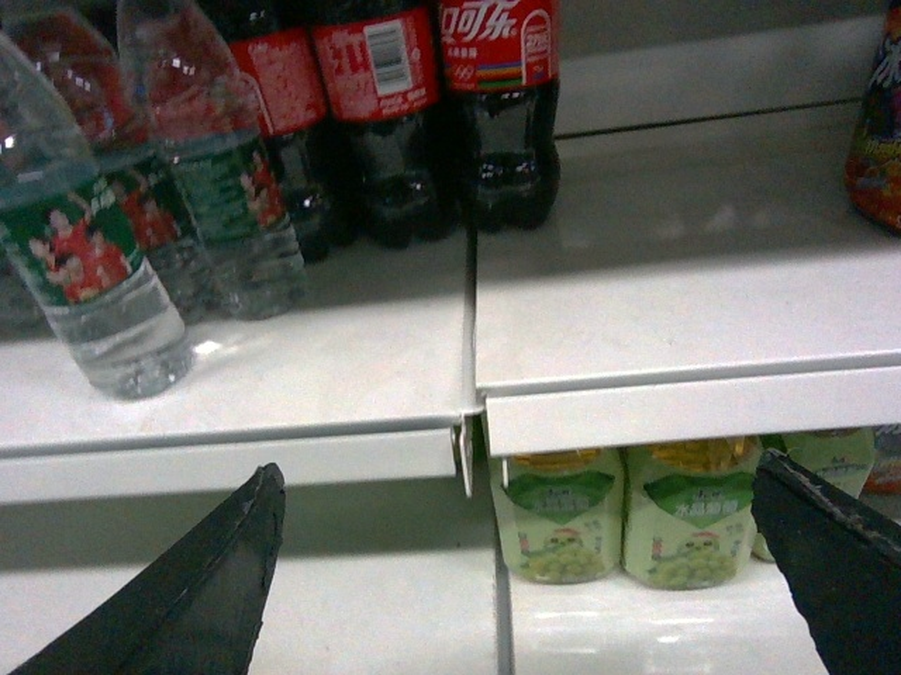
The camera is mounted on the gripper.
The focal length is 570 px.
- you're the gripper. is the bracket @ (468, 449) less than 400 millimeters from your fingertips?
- Yes.
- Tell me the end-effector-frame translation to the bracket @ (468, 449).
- 7 millimeters left, then 134 millimeters down, then 166 millimeters forward.
